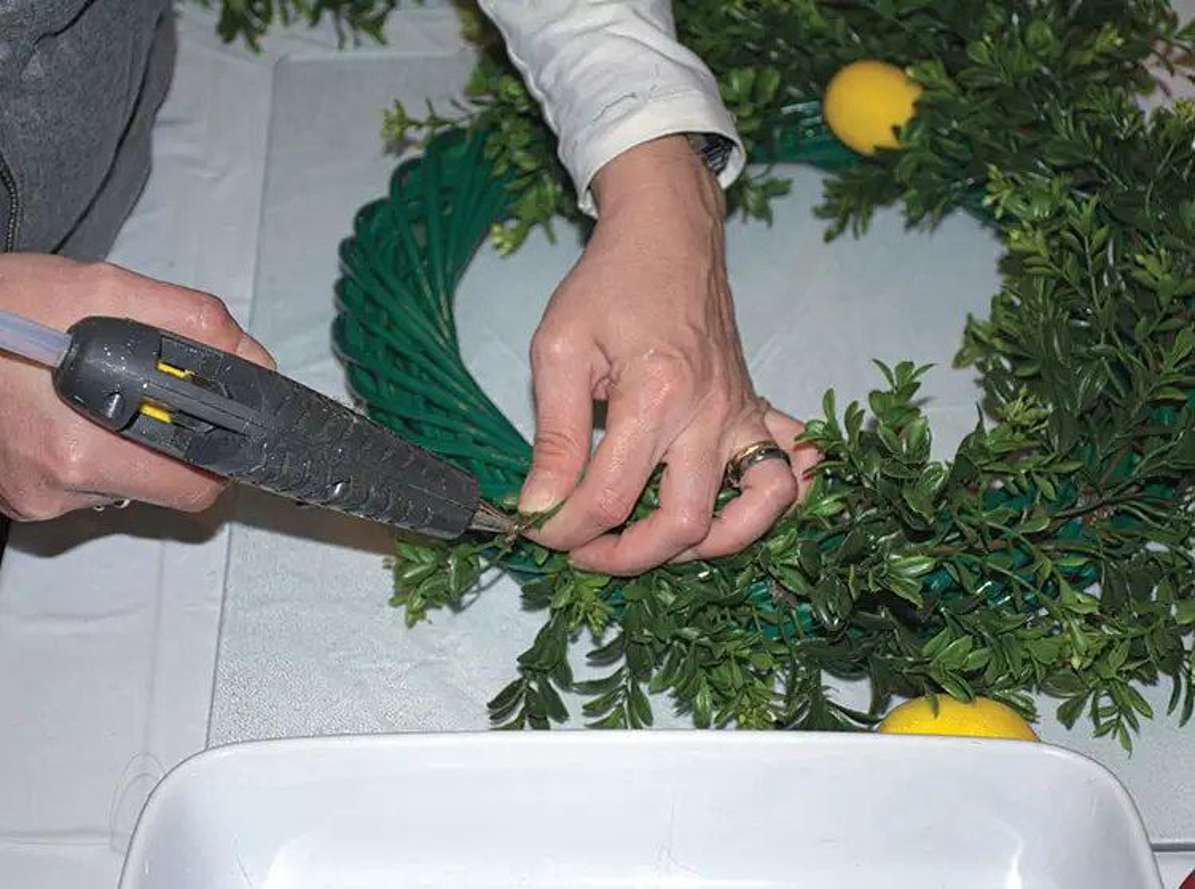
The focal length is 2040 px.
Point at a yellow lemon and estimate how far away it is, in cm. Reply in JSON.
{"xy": [958, 719], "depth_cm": 94.2}
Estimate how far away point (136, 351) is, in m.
0.821
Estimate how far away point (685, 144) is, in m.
1.025
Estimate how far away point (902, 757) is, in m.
0.848
